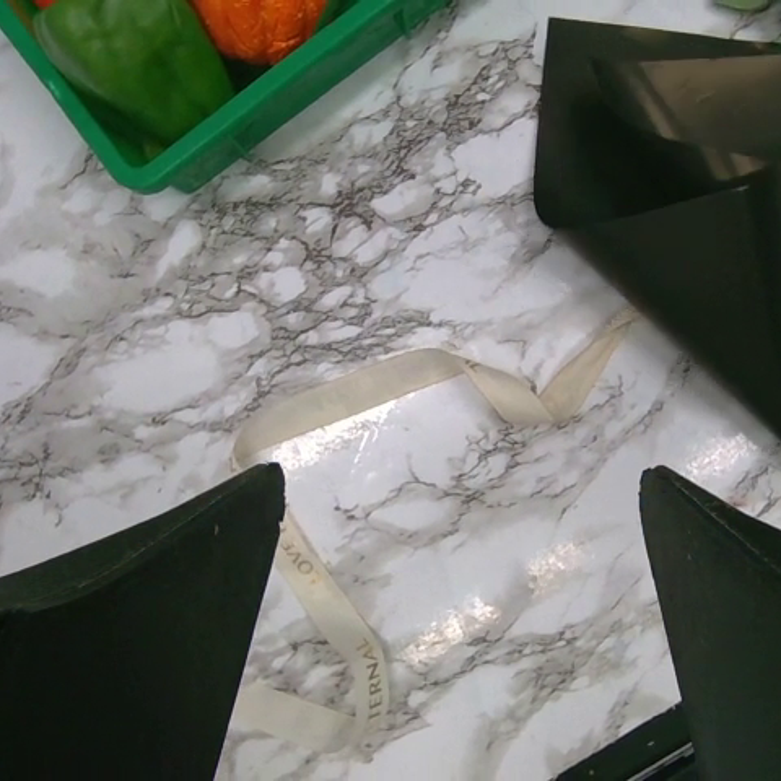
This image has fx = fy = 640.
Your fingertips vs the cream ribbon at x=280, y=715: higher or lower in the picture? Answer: higher
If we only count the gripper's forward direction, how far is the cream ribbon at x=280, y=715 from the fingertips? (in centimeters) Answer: 2.3 centimeters
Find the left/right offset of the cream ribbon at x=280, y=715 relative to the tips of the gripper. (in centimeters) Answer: left 12.5 centimeters
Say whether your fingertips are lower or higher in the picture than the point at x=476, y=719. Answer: higher
